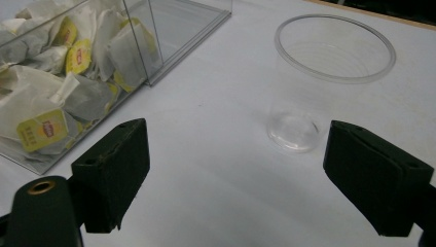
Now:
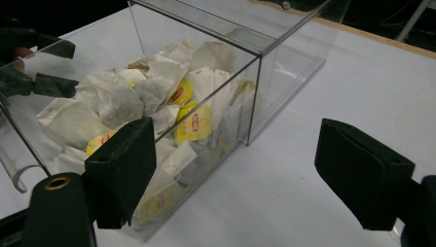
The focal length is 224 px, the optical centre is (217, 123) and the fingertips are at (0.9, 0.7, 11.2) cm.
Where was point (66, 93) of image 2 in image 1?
out of view
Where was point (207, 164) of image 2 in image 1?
[103, 99]
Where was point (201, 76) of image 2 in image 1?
[83, 15]
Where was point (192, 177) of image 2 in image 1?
[87, 111]
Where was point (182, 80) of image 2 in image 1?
[65, 21]
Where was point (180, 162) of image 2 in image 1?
[63, 90]
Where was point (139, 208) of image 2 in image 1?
[17, 130]
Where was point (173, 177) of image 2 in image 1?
[58, 105]
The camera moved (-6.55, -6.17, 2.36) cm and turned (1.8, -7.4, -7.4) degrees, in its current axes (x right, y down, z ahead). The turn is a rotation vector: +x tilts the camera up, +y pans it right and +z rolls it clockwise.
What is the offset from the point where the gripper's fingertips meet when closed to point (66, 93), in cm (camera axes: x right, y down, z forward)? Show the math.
Same point in image 1: out of view, so can't triangulate
Depth by eye: about 24.8 cm
Right of the camera: about -16.9 cm
Down from the camera: about -3.4 cm
Offset = (right, down, depth) - fingertips = (-16.9, -3.4, 24.8) - (0.9, 0.7, 11.2) = (-17.8, -4.1, 13.6) cm
Between the fingers? no
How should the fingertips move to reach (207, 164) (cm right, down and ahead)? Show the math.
Same point in image 1: (103, 99)
Lens distortion: small
Corrected for the turn = (103, 99) rotated by (-1.8, 7.4, 7.4) degrees = (141, 95)
Shift in y = 95 - 164 = -69 px
Pixels from centre = 95 - 123 = -28 px
Depth = (focal length * move down - pixels from centre * move ahead) / shift = (224 * (-6.17) - (-28) * 2.36) / (-69) = (-1382.08 - (-66.08)) / (-69) = -1316 / (-69) = 19.1 cm
Right of the camera = (x - centre x) * depth / focal length = (207 - 217) * 19.1 / 224 = -0.9 cm
Down from the camera = (y - centre y) * depth / focal length = (164 - 123) * 19.1 / 224 = 3.5 cm
Offset = (right, down, depth) - fingertips = (-0.9, 3.5, 19.1) - (0.9, 0.7, 11.2) = (-1.8, 2.8, 7.9) cm
Between the fingers? no
